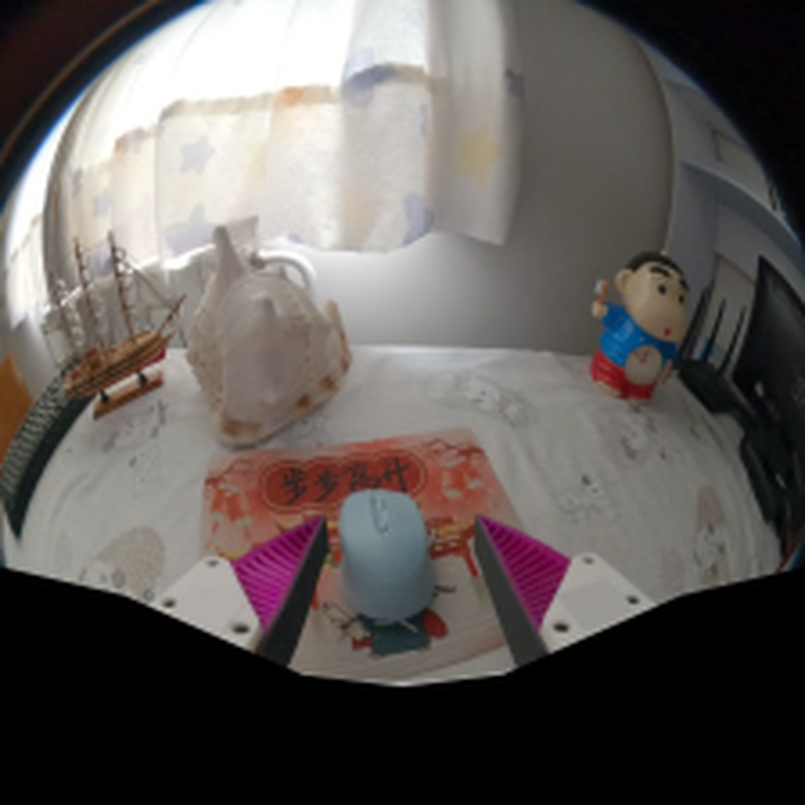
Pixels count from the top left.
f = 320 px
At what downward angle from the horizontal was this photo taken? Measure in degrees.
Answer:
41 degrees
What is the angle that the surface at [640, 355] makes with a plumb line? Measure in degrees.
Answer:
3 degrees
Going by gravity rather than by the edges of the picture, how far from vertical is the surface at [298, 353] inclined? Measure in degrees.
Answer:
4 degrees
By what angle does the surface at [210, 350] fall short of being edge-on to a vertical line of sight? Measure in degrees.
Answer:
21 degrees
